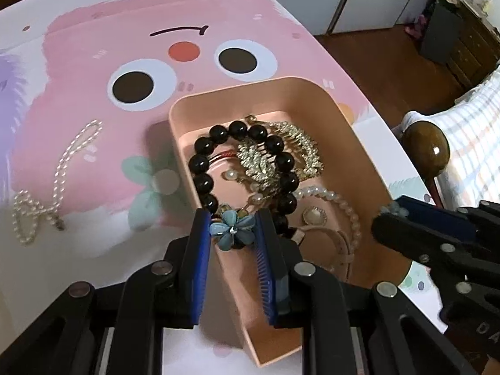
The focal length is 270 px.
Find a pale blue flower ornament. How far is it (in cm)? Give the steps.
Pixel: (233, 227)
Edge pixels: (232, 209), (232, 247)
Span in the image = 247 - 209 = 38 px
Real span ≈ 2.0 cm
Depth = focal length · real span / span in the image = 270 · 2.0 / 38 = 14.2 cm
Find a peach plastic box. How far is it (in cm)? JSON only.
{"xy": [296, 100], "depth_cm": 23.3}
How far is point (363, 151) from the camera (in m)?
0.184
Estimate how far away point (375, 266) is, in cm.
17.3
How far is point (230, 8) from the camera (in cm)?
33.2
